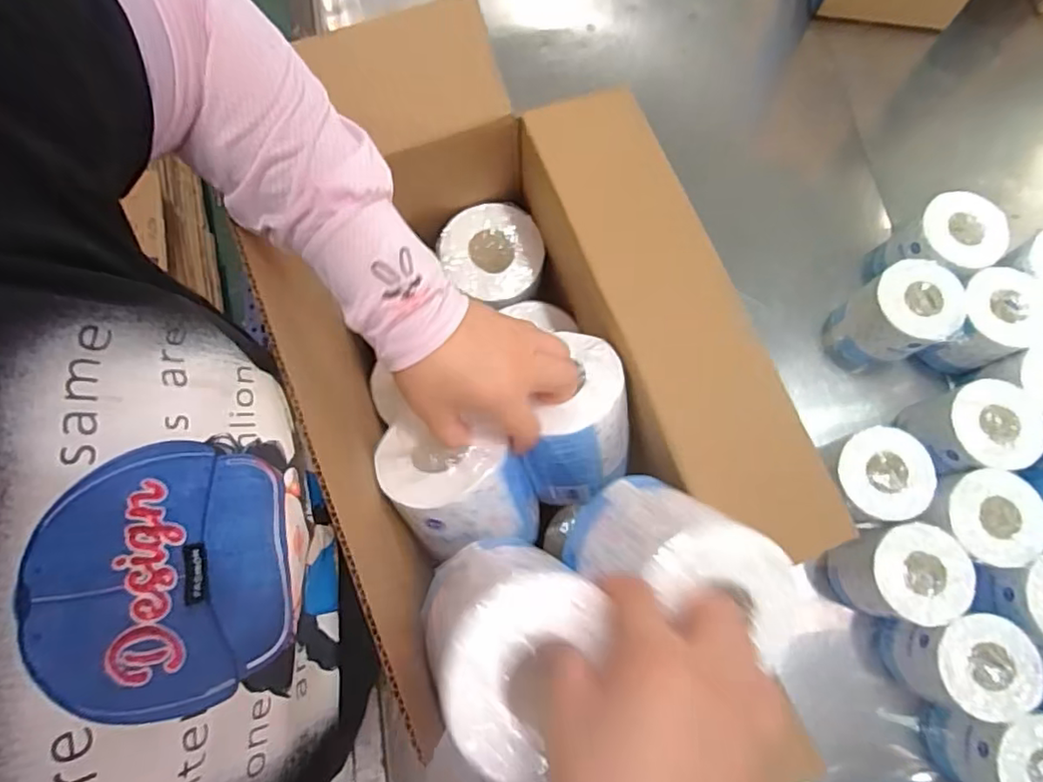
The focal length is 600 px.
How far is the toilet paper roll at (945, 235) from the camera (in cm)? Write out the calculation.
Opposite edges: (866, 255), (1006, 251)
Physical size ~ 18.1 cm
Size in pixels = sqrt((1006 - 866)**2 + (255 - 251)**2) = 140 px
Depth = focal length * physical size / size in pixels = 600 * 18.1 / 140 = 77.6 cm
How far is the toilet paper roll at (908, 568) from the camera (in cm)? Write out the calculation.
Opposite edges: (821, 559), (975, 592)
Physical size ~ 17.4 cm
Size in pixels = sqrt((975 - 821)**2 + (592 - 559)**2) = 157 px
Depth = focal length * physical size / size in pixels = 600 * 17.4 / 157 = 66.5 cm
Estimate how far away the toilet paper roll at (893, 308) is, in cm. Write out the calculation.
Opposite edges: (822, 344), (961, 283)
Physical size ~ 19.1 cm
Size in pixels = sqrt((961 - 822)**2 + (344 - 283)**2) = 152 px
Depth = focal length * physical size / size in pixels = 600 * 19.1 / 152 = 75.4 cm
